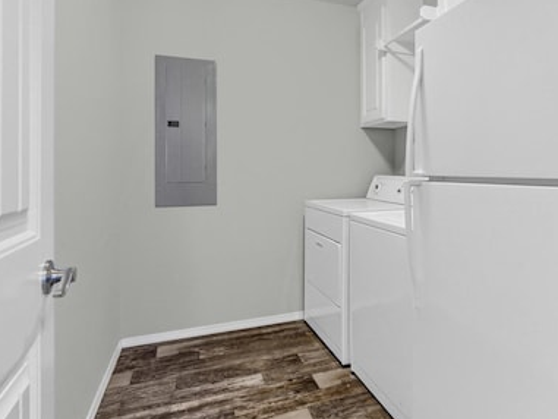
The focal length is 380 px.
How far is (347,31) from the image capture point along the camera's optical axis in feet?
9.50

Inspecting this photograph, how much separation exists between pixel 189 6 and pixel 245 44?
423mm

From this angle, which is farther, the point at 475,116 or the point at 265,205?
the point at 265,205

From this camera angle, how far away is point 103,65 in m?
2.16

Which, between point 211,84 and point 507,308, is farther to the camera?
point 211,84

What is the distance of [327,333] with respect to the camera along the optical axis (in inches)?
99.0

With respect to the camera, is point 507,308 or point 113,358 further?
point 113,358

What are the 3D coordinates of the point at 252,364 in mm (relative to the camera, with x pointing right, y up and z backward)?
(-120, -894, -2422)

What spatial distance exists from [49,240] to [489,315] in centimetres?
103

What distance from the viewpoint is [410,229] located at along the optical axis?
1.33 metres

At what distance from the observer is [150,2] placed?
263 cm

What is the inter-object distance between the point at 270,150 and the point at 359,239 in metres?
1.15

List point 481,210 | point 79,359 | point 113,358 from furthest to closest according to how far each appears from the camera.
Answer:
point 113,358 > point 79,359 > point 481,210

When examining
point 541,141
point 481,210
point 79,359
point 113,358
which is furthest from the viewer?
point 113,358

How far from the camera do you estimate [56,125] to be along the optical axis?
1500 mm

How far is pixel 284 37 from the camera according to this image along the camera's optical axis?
281 cm

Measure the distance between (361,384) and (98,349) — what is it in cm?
134

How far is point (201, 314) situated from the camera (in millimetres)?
2886

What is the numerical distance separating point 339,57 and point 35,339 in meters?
2.70

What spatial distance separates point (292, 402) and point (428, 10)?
6.86 ft

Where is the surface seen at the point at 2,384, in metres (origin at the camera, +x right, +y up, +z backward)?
(-0.38, -0.24, -0.66)

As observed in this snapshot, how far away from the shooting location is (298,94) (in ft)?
9.41

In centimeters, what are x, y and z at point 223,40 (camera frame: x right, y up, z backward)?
(-37, 120, -273)
